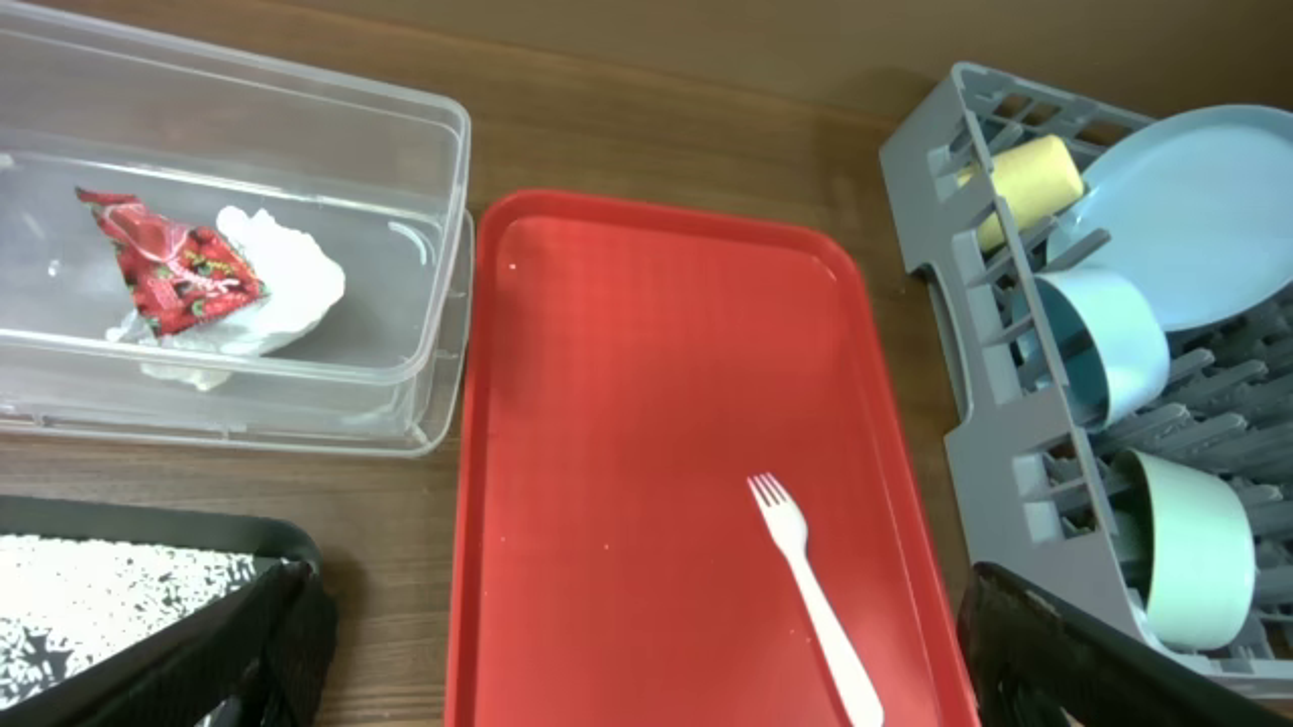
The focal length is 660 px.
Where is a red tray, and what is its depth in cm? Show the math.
Pixel: (675, 370)
Opposite edges: (463, 459), (906, 459)
Span in the image = 906 - 463 = 443 px
Physical span ~ 29.6 cm
Distance = focal length * physical span / span in the image = 660 * 29.6 / 443 = 44.1 cm
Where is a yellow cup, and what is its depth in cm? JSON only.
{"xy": [1035, 170], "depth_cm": 50.4}
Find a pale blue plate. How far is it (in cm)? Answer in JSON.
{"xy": [1186, 198], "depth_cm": 52.1}
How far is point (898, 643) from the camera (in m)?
0.398
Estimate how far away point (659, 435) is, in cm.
42.3
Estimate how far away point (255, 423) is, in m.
0.356
